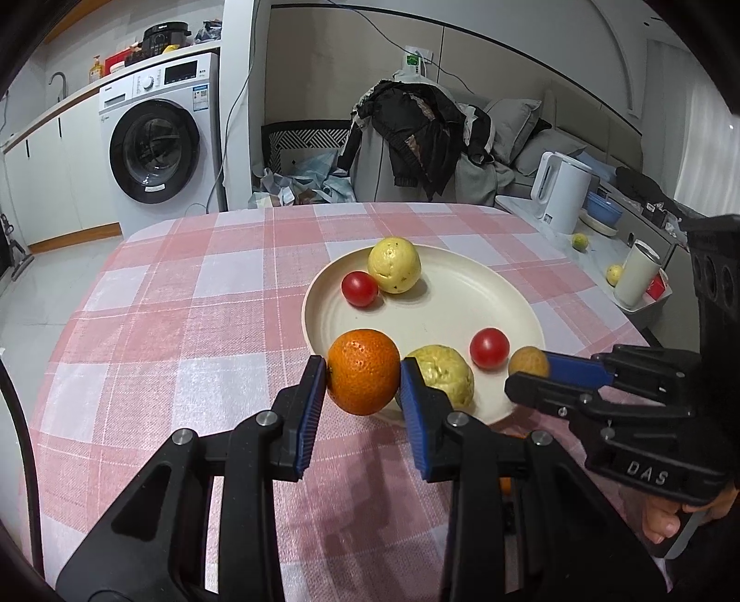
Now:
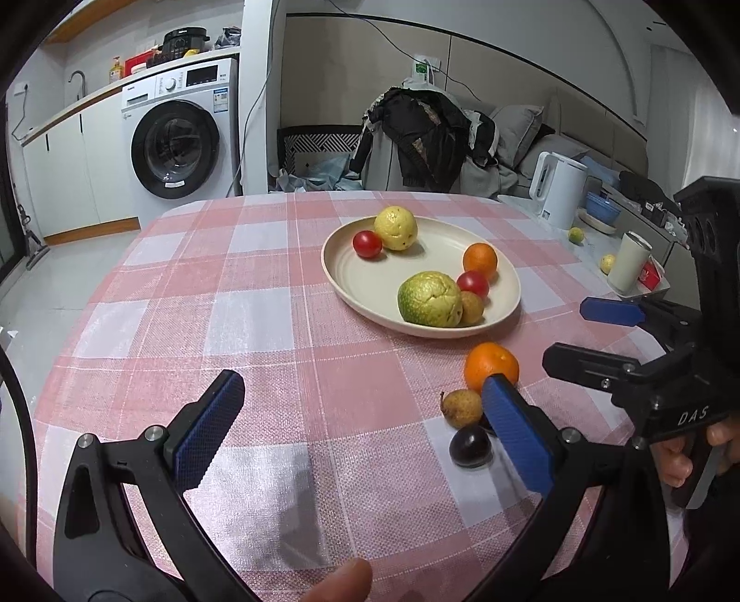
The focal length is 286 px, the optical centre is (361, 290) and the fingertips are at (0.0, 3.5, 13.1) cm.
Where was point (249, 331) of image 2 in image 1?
[219, 418]
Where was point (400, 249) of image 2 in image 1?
[400, 292]
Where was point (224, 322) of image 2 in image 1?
[190, 404]
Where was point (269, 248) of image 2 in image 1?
[242, 291]
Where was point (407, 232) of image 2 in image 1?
[408, 272]
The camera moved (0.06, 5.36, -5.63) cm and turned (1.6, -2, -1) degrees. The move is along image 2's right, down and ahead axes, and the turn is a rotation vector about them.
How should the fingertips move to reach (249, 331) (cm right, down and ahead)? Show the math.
In image 1: (219, 418)
Lens distortion: too large to triangulate
Depth ≈ 21.2 cm
Right of the camera ≈ -8.9 cm
Down from the camera ≈ 3.3 cm
From the fingertips = (right, down, depth) − fingertips = (-8.9, 3.3, 21.2) − (0.0, 3.5, 13.1) = (-8.9, -0.2, 8.1) cm
Between the fingers? no
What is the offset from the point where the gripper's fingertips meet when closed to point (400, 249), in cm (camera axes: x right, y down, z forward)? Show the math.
In image 1: (400, 292)
Lens distortion: small
Corrected for the turn = (400, 292) rotated by (-1.6, 2, 1) degrees = (410, 301)
Disparity in y = 301 − 249 = 52 px
Pixels from centre = 301 − 290 = 11 px
Depth = (focal length × move down − pixels from centre × move ahead) ÷ disparity = (286 × 5.36 − 11 × (-5.63)) ÷ 52 = (1532.96 − (-61.93)) ÷ 52 = 1594.89 ÷ 52 = 30.7 cm
Right of the camera = (x − centre x) × depth ÷ focal length = (400 − 361) × 30.7 ÷ 286 = 4.2 cm
Down from the camera = (y − centre y) × depth ÷ focal length = (249 − 290) × 30.7 ÷ 286 = -4.4 cm
From the fingertips = (right, down, depth) − fingertips = (4.2, -4.4, 30.7) − (0.0, 3.5, 13.1) = (4.2, -7.9, 17.6) cm
Between the fingers? no
